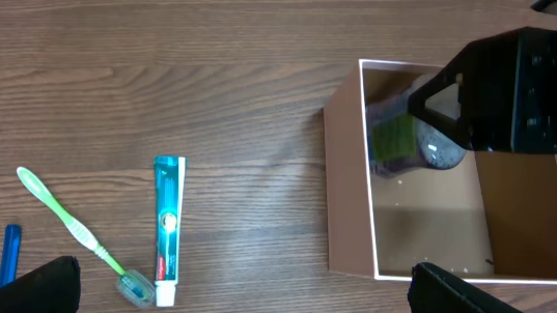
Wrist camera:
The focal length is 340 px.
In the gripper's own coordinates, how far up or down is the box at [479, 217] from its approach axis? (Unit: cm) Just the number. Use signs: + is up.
-15.6

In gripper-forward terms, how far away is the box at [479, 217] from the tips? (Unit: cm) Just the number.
23.6

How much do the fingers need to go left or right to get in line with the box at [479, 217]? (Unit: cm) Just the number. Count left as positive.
-26.2

